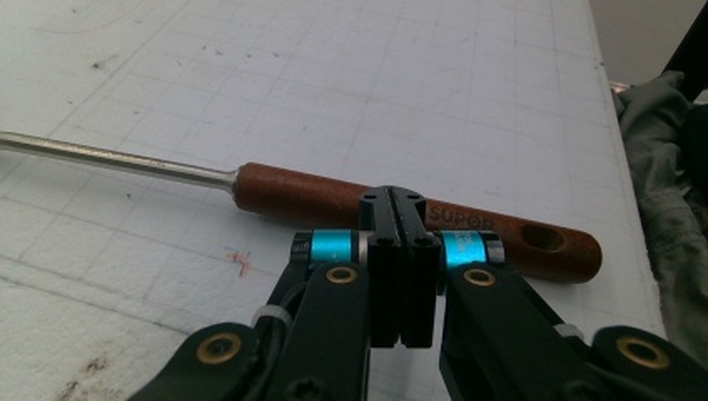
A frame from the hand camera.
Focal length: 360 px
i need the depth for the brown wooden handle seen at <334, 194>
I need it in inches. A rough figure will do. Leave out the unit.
5

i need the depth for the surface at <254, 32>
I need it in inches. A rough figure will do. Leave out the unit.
8

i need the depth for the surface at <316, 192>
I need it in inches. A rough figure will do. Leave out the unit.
5

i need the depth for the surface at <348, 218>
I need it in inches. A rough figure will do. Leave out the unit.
5

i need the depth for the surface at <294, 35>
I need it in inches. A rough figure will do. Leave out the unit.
8

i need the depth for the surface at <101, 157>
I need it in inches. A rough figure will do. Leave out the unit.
5

